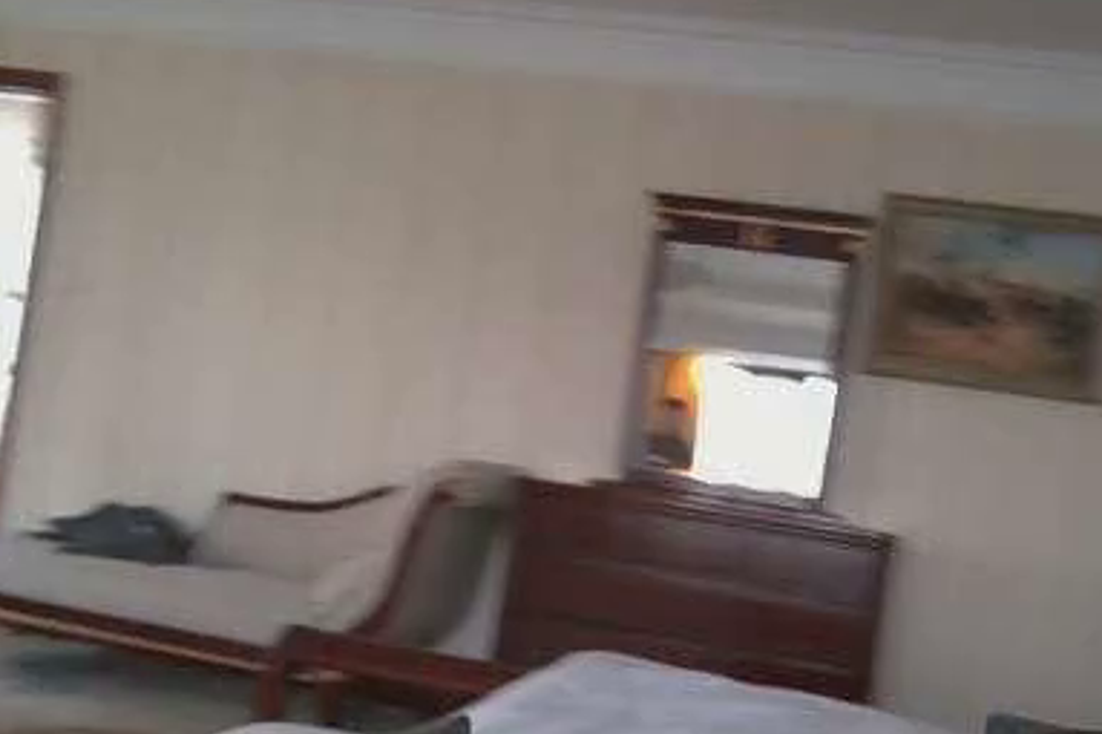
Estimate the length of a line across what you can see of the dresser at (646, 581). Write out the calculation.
Physical size ~ 107.1 cm
Endpoints: (509, 567), (881, 606)
Size in pixels = sqrt((881 - 509)**2 + (606 - 567)**2) = 374 px
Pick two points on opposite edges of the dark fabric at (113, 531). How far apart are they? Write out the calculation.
Physical size ~ 45.5 cm
Endpoints: (48, 524), (191, 540)
Size in pixels = sqrt((191 - 48)**2 + (540 - 524)**2) = 144 px
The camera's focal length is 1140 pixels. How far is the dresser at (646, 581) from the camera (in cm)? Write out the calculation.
Depth = focal length * physical size / size in pixels = 1140 * 107.1 / 374 = 326.5 cm
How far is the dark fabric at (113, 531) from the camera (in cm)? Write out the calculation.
Depth = focal length * physical size / size in pixels = 1140 * 45.5 / 144 = 360.2 cm
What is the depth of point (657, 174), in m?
3.710
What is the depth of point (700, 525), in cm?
323.9
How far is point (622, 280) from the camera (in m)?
3.717
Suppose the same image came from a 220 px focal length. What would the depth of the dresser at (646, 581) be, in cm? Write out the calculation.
Depth = focal length * physical size / size in pixels = 220 * 107.1 / 374 = 63.0 cm
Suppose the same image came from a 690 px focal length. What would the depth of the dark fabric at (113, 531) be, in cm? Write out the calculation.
Depth = focal length * physical size / size in pixels = 690 * 45.5 / 144 = 218.0 cm
